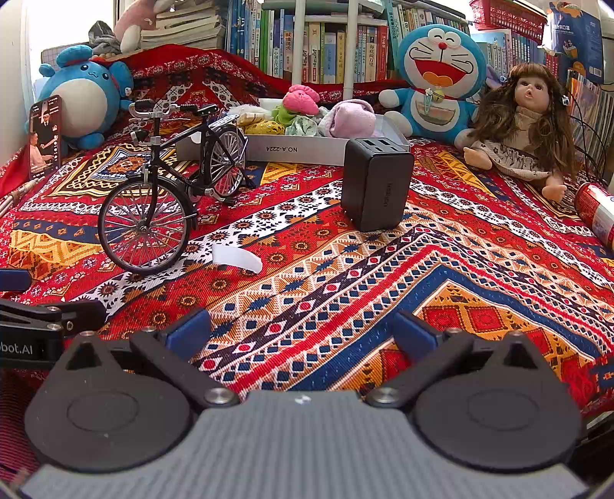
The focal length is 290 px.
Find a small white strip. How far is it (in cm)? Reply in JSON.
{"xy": [238, 260], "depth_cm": 18.0}
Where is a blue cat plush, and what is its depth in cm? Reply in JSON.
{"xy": [437, 81], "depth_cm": 40.6}
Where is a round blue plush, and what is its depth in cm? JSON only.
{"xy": [82, 95], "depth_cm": 38.2}
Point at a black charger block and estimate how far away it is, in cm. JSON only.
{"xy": [375, 187], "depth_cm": 20.3}
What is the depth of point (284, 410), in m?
0.050
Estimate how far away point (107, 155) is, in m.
0.374
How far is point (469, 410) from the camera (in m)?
0.043
